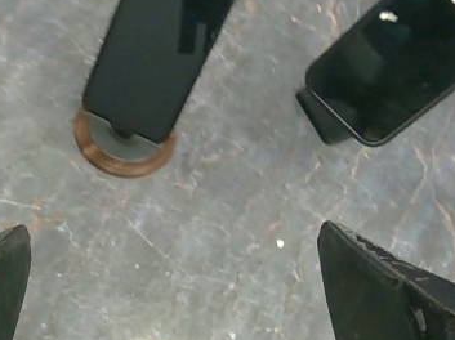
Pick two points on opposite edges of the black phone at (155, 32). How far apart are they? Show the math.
Actual size ≈ 7.3 cm
Edges: (114, 14), (207, 56)
Apparent size = √((207 − 114)² + (56 − 14)²) = 102 px
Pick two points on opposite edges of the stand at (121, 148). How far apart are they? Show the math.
Actual size ≈ 8.5 cm
Edges: (75, 136), (167, 161)
Apparent size = √((167 − 75)² + (161 − 136)²) = 95 px
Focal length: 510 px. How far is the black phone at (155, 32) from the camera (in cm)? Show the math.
Distance = focal length × actual size / apparent size = 510 × 7.3 / 102 = 36.5 cm
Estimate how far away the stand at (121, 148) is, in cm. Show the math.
Distance = focal length × actual size / apparent size = 510 × 8.5 / 95 = 45.6 cm
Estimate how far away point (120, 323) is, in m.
0.391
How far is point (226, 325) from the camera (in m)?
0.415
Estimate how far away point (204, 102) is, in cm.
50.9
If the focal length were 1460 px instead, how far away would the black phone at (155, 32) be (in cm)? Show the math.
Distance = focal length × actual size / apparent size = 1460 × 7.3 / 102 = 104.5 cm
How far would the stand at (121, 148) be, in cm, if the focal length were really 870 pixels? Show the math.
Distance = focal length × actual size / apparent size = 870 × 8.5 / 95 = 77.8 cm
